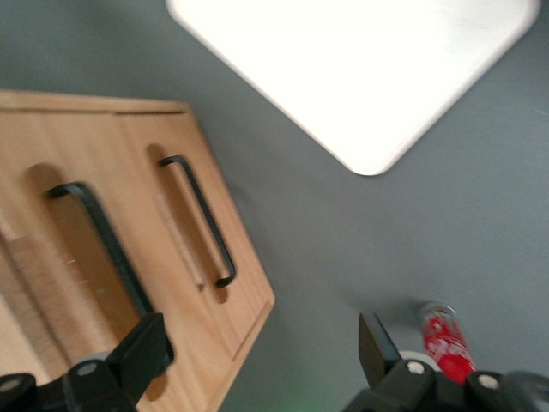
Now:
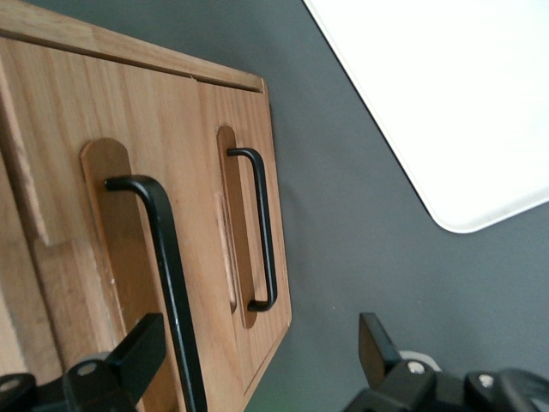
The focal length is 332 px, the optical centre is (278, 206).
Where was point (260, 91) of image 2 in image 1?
[185, 112]
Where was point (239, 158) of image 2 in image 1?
[171, 165]
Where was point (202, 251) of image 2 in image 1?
[154, 241]
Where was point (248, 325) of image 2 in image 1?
[221, 301]
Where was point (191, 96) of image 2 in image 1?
[113, 126]
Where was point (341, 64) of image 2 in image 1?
[241, 71]
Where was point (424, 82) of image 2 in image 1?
[306, 65]
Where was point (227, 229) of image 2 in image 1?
[177, 223]
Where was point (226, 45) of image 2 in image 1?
[150, 85]
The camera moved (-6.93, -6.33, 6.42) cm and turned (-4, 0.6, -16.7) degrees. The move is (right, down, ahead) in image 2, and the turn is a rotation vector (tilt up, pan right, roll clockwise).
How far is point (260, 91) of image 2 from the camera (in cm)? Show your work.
Same point in image 1: (185, 112)
Lens distortion: small
With the camera's turn undone = (185, 112) rotated by (4, -0.6, 16.7) degrees = (214, 62)
Shift in x = 214 − 260 = -46 px
Pixels from centre = 214 − 278 = -64 px
Depth = (focal length × move right − pixels from centre × move ahead) ÷ shift = (332 × (-6.93) − (-64) × 6.42) ÷ (-46) = (-2300.76 − (-410.88)) ÷ (-46) = -1889.88 ÷ (-46) = 41.1 cm
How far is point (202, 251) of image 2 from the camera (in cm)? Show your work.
Same point in image 1: (154, 241)
Lens distortion: small
With the camera's turn undone = (154, 241) rotated by (4, -0.6, 16.7) degrees = (149, 180)
Shift in y = 180 − 251 = -71 px
Pixels from centre = 180 − 206 = -26 px
Depth = (focal length × move down − pixels from centre × move ahead) ÷ shift = (332 × (-6.33) − (-26) × 6.42) ÷ (-71) = (-2101.56 − (-166.92)) ÷ (-71) = -1934.64 ÷ (-71) = 27.2 cm
